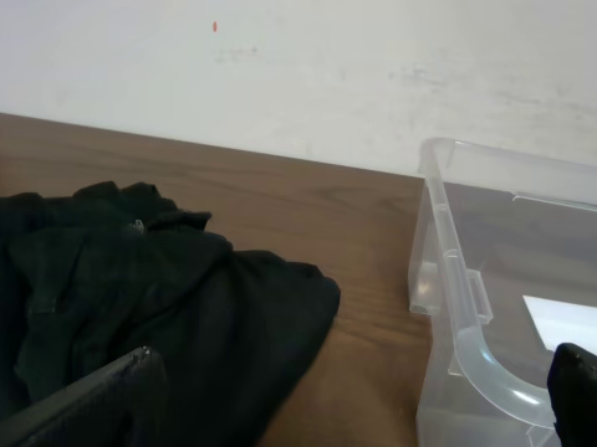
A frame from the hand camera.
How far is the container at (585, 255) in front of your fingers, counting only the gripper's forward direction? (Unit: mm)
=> 279
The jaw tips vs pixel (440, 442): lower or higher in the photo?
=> higher
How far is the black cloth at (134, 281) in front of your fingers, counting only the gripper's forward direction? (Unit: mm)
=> 138
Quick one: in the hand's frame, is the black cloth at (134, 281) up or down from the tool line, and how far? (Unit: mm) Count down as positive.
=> +70
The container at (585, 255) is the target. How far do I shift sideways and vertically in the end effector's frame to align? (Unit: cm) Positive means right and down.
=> (+23.8, +13.4)
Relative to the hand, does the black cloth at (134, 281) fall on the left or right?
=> left
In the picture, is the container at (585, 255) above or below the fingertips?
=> above
